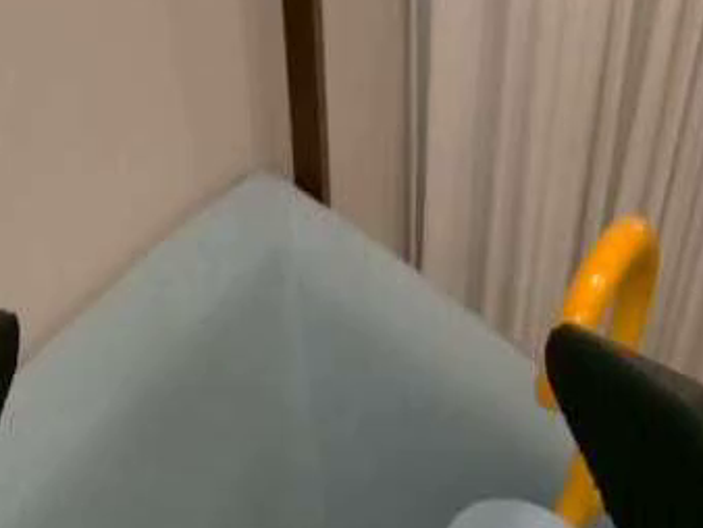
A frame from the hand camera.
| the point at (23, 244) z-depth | 56.0 cm. |
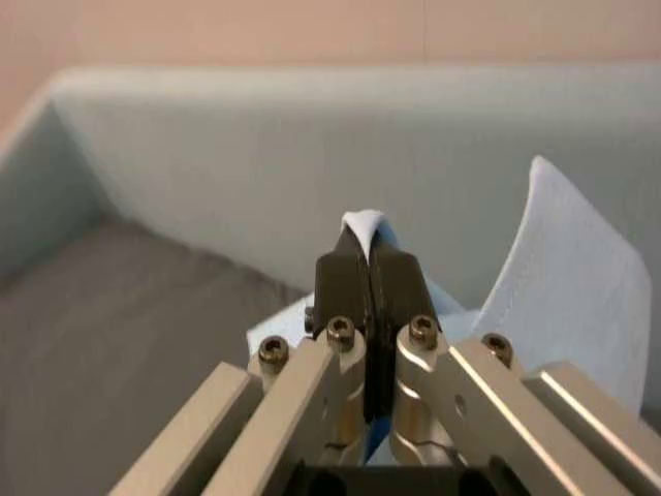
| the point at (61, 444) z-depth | 62.9 cm. |
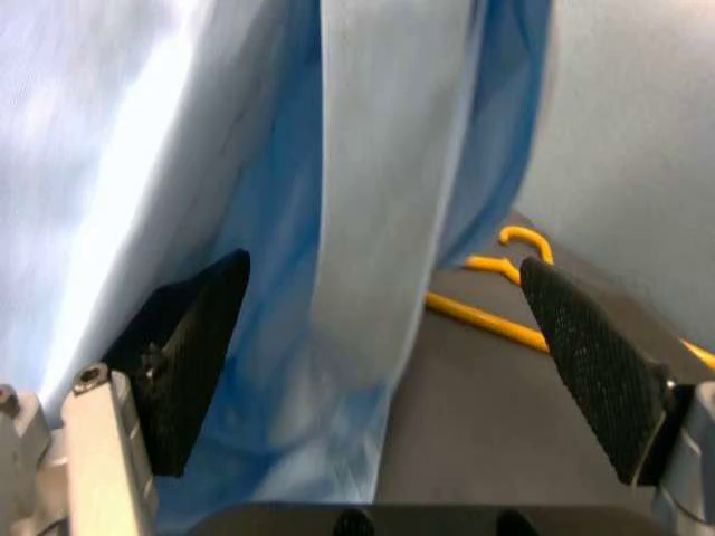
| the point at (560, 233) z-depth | 51.9 cm. |
